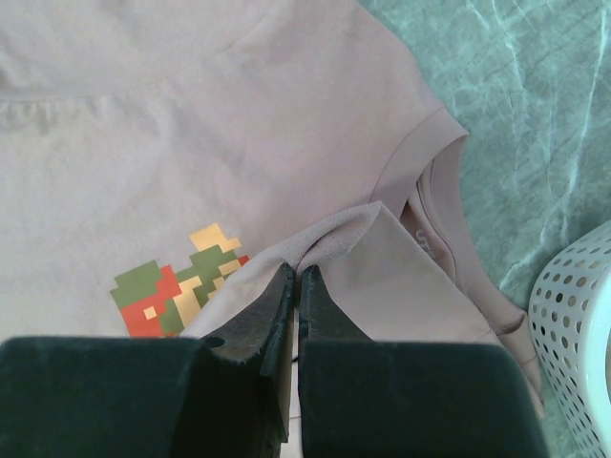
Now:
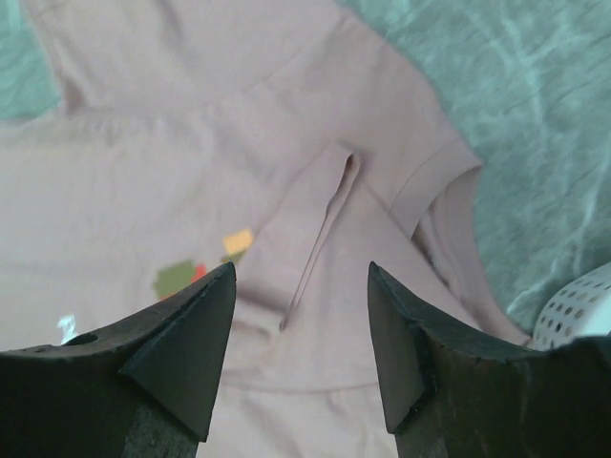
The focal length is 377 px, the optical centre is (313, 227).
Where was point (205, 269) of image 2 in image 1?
[172, 270]
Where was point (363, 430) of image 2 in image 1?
hidden
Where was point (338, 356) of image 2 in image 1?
hidden
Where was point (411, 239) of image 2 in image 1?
[400, 218]
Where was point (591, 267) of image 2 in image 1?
[578, 235]
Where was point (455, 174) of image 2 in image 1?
[440, 146]
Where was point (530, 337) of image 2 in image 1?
[525, 311]
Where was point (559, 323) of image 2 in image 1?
[559, 294]
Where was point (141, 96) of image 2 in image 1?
[79, 73]
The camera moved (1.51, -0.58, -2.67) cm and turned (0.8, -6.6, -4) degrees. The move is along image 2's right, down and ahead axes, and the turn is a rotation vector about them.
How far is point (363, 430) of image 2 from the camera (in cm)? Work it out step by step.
Same point in image 1: hidden, so can't triangulate
Depth ~ 27.7 cm
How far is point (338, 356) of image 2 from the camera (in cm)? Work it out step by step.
Same point in image 1: hidden, so can't triangulate
Depth ~ 27.5 cm
